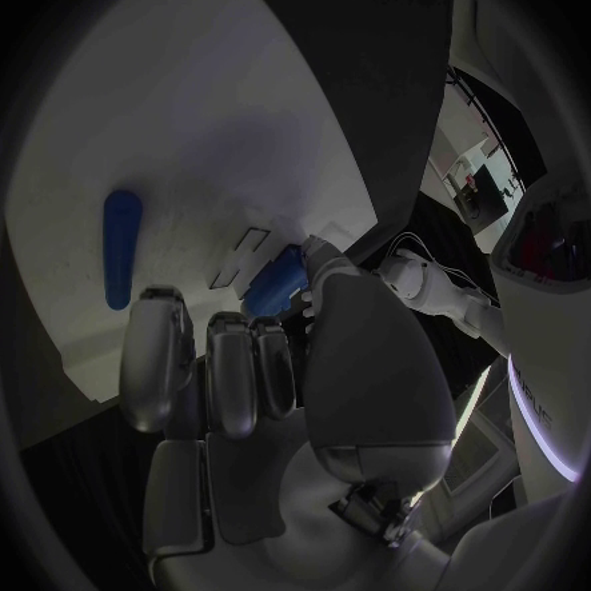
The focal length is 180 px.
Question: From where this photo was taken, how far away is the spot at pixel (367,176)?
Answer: 0.147 m

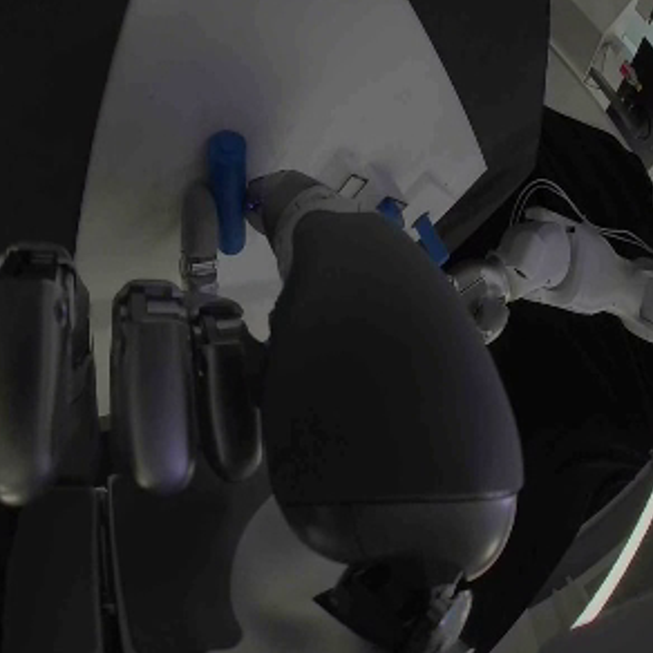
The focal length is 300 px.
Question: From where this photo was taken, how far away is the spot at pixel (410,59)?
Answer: 0.117 m

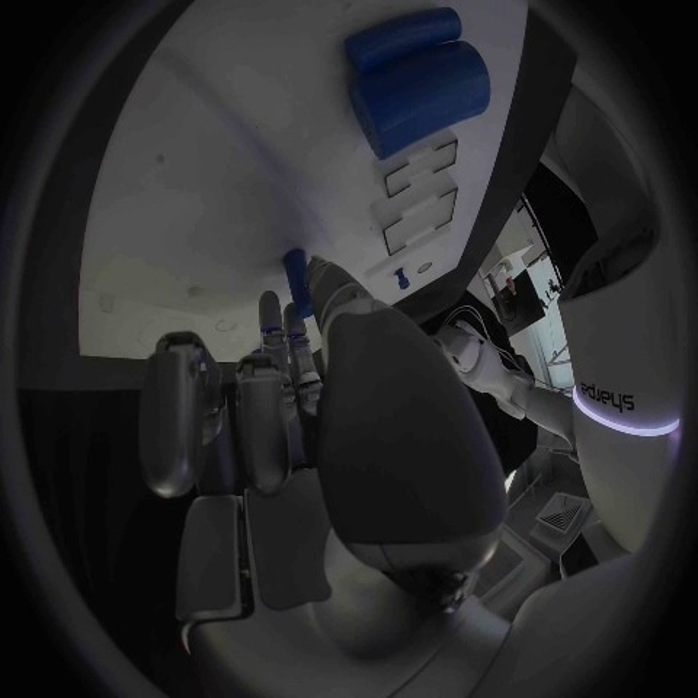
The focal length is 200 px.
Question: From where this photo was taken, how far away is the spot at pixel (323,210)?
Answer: 0.116 m

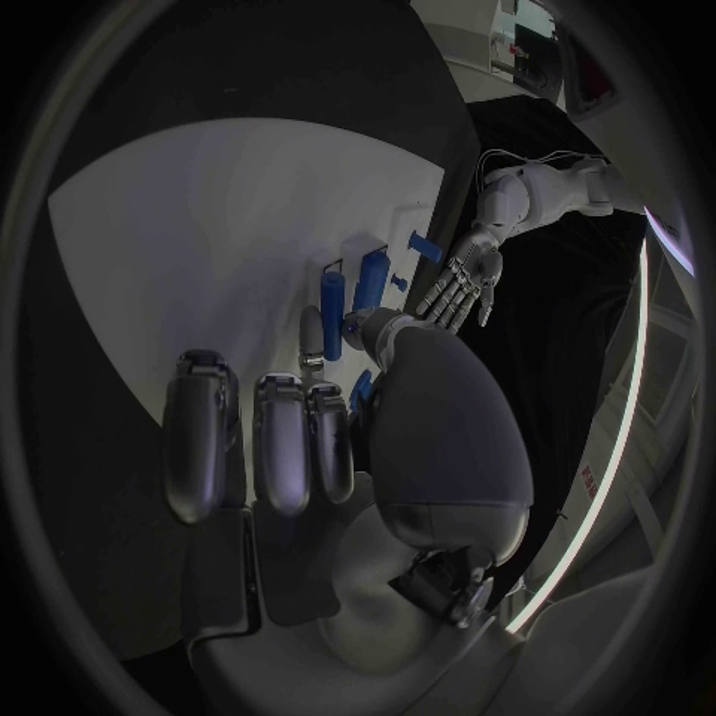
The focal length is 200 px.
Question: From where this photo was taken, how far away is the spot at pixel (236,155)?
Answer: 0.056 m

